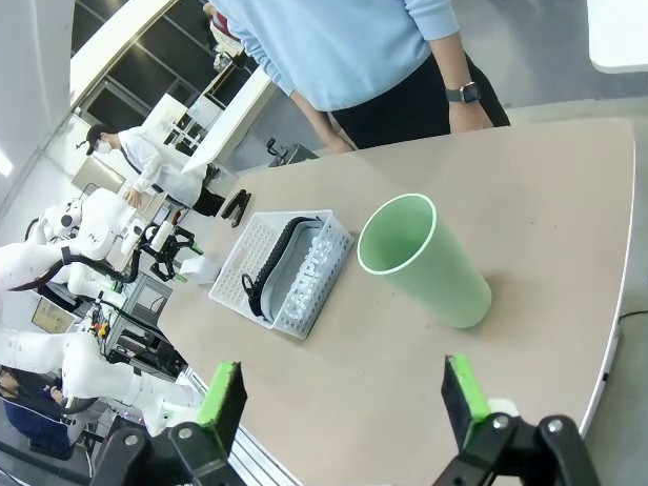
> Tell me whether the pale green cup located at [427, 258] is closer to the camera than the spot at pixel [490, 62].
Yes.
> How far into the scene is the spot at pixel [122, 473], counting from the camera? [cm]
Roughly 8.2 cm.
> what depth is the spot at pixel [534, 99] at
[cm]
Roughly 163.3 cm.
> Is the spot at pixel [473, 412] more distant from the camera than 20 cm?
No.
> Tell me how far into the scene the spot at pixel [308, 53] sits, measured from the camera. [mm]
Roughly 686 mm.
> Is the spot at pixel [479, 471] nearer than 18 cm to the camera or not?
Yes.
